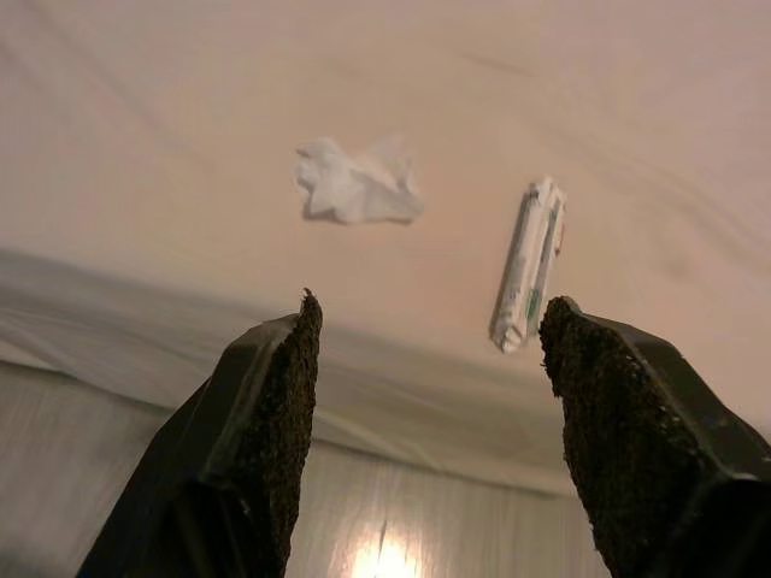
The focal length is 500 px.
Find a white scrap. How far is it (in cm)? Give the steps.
Location: (536, 243)
Edge pixels: (510, 261), (550, 270)
Apparent size = √((550 - 510)² + (270 - 261)²) = 41 px
Actual size ≈ 2.7 cm
Distance from the camera = focal length · actual size / apparent size = 500 · 2.7 / 41 = 32.9 cm
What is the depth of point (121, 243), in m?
0.306
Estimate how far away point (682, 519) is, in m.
0.062
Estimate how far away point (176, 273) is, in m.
0.303
